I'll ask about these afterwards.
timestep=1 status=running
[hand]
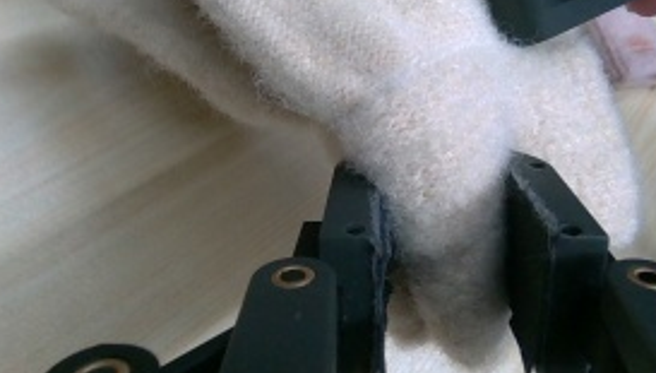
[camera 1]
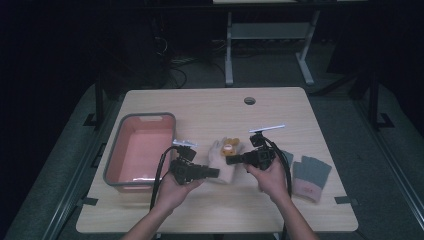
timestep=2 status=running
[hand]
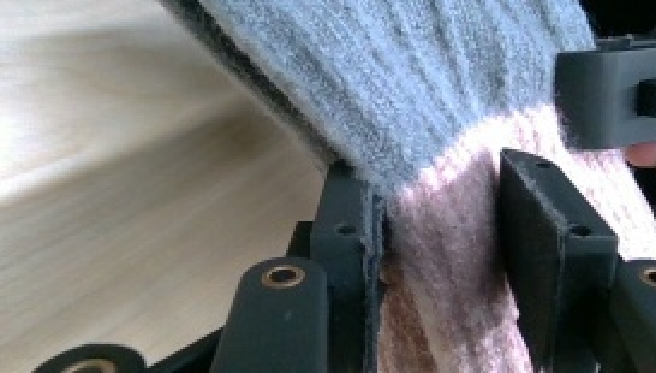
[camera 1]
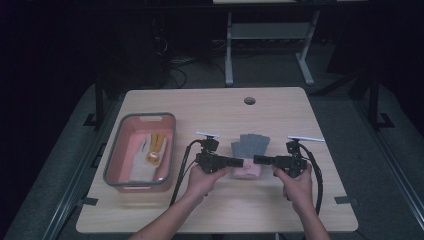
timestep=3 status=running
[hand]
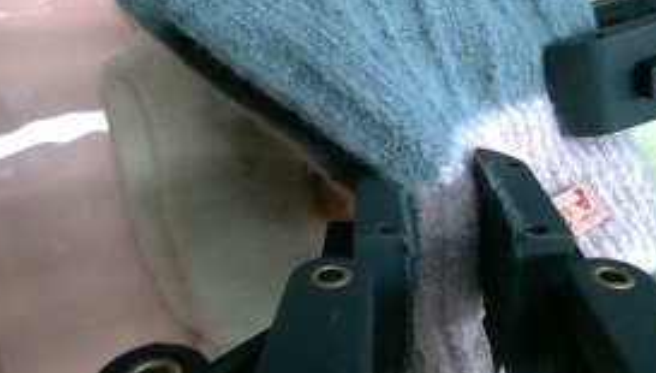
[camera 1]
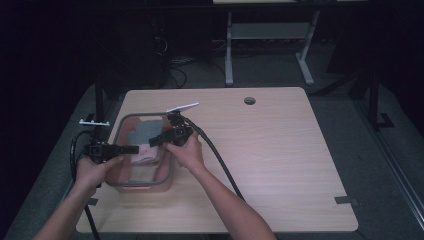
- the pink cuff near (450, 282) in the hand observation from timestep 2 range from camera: 3.6 inches
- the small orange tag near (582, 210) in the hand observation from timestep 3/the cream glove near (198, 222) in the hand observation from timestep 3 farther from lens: The cream glove
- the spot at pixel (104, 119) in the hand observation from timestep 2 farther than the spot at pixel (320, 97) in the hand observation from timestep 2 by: 2.7 inches
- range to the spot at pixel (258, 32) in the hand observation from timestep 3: 3.3 inches
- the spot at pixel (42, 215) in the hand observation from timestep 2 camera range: 5.6 inches
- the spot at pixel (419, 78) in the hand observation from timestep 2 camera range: 3.8 inches
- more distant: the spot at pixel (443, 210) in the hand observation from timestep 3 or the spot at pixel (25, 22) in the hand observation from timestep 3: The spot at pixel (25, 22) in the hand observation from timestep 3
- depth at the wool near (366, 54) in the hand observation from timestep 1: 3.4 inches
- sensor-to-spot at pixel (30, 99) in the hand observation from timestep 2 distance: 5.8 inches
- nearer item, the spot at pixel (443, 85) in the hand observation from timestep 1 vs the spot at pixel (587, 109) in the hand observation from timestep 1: The spot at pixel (443, 85) in the hand observation from timestep 1
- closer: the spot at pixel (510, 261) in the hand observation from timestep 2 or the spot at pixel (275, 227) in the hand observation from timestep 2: The spot at pixel (510, 261) in the hand observation from timestep 2
